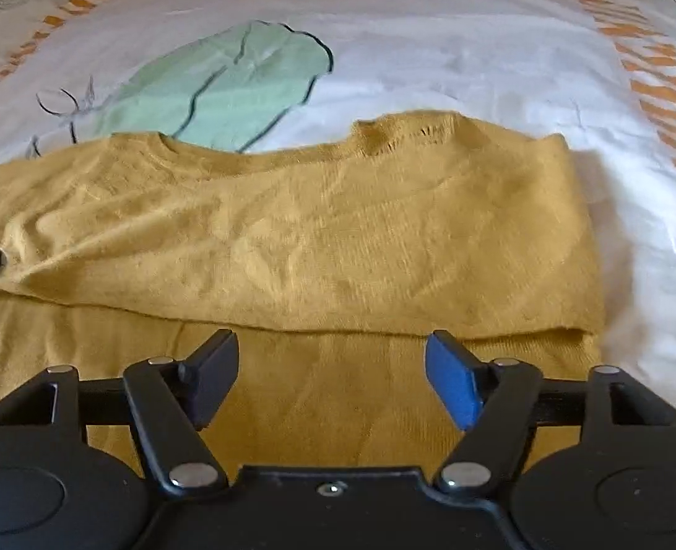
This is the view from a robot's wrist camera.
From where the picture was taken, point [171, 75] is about 15.8 inches away.
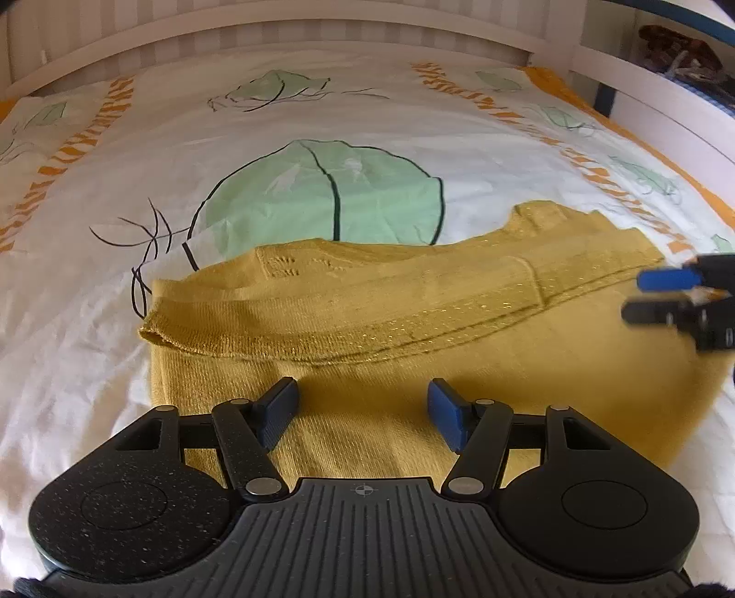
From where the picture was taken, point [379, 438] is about 5.4 inches away.
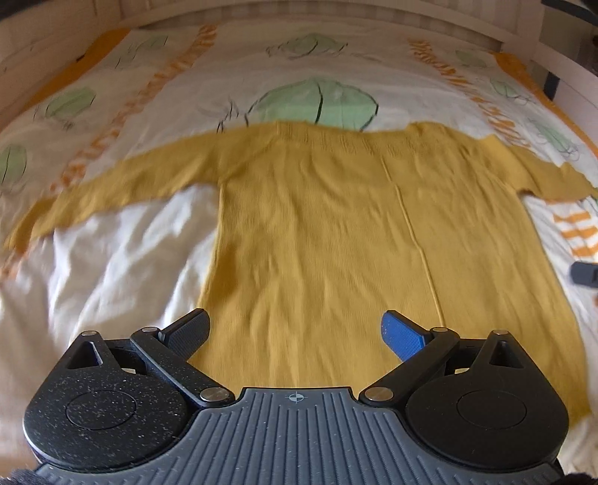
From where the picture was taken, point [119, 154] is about 14.9 inches away.
